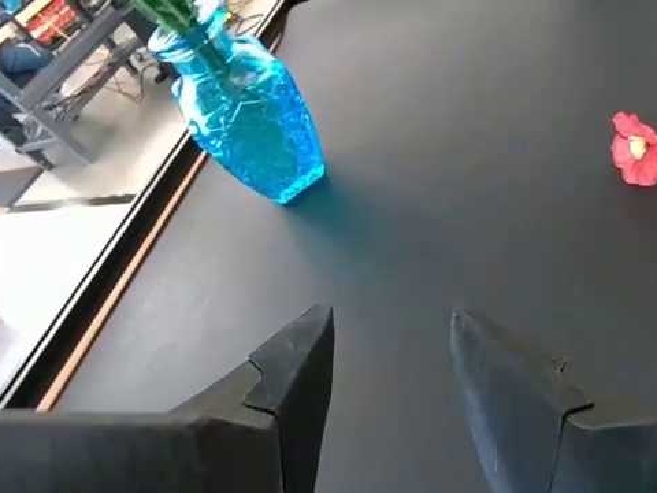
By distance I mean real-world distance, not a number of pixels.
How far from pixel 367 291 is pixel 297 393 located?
18.2cm

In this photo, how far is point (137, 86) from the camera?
377.9 cm

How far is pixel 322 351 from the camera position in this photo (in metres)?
0.08

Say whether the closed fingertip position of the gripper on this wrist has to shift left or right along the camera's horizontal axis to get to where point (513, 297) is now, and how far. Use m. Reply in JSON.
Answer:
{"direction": "right", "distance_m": 0.070}

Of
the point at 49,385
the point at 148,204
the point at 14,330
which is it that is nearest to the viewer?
the point at 49,385

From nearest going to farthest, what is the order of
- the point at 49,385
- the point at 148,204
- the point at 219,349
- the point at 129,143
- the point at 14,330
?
the point at 219,349 < the point at 49,385 < the point at 148,204 < the point at 14,330 < the point at 129,143

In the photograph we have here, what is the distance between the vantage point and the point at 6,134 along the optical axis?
3.50 meters

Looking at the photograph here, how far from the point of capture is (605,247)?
0.19m

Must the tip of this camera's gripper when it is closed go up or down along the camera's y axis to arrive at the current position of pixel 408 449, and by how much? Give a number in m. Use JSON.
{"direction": "down", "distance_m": 0.066}

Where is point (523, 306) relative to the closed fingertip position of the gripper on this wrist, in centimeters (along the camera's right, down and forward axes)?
(7.2, 0.7, 8.8)

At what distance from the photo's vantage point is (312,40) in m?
0.48

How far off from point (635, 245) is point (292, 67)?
0.37 metres

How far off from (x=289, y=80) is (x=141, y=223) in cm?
19.9

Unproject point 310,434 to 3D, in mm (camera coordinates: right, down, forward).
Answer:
(-3, 33, 77)

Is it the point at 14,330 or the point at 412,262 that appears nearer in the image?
the point at 412,262

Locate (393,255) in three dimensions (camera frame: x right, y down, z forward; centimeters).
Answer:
(3.8, 0.5, 25.2)

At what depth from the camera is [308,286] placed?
269mm

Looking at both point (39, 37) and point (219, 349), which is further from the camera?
point (39, 37)

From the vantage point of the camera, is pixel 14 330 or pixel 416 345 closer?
pixel 416 345

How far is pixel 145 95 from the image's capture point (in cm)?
356.6

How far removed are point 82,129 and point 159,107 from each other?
91.5 centimetres

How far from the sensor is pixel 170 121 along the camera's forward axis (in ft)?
9.94

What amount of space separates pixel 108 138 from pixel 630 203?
3693 mm

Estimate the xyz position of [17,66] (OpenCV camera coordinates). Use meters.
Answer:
(-2.117, -1.227, 3.155)

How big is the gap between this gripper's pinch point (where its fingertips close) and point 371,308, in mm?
130

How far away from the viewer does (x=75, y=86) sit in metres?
3.57

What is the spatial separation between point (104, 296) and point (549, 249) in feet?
1.08
